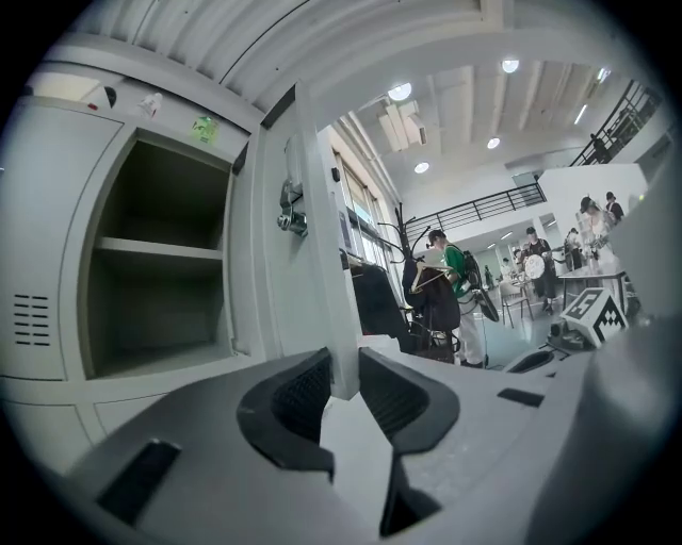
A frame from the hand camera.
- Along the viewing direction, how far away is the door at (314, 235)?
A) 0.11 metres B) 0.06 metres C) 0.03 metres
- A
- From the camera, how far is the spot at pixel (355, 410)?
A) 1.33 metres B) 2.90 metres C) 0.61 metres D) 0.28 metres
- D
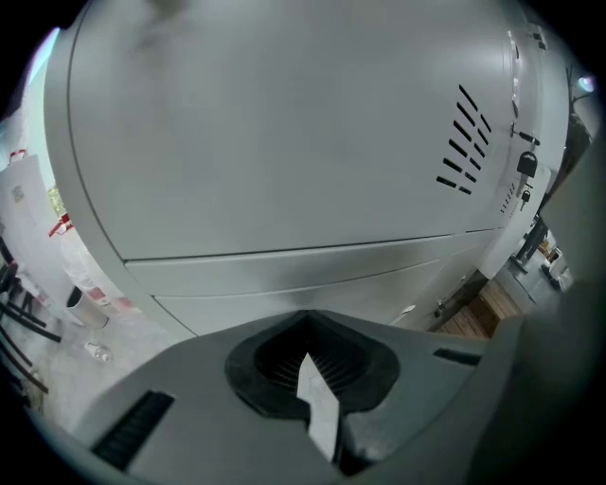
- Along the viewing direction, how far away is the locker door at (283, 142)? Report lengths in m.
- 0.04 metres
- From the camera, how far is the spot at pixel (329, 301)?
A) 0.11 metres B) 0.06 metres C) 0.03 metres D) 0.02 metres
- A
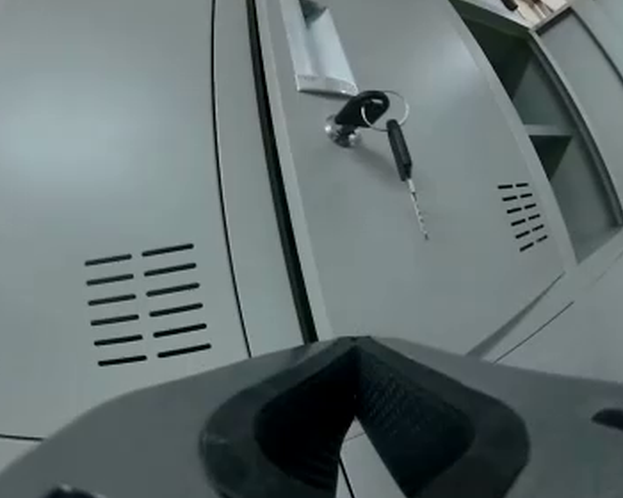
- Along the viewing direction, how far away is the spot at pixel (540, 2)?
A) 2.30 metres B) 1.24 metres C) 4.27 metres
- A
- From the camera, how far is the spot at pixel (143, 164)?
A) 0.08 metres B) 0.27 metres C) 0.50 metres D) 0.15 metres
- D
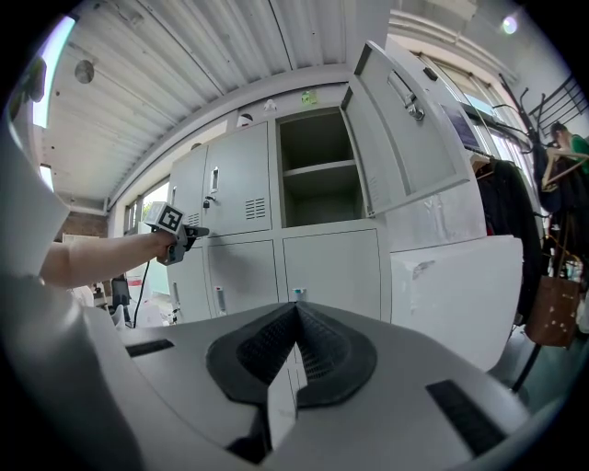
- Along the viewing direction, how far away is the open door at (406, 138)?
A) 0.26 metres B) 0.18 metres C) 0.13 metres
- B
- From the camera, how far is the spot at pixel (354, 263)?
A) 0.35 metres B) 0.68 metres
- A
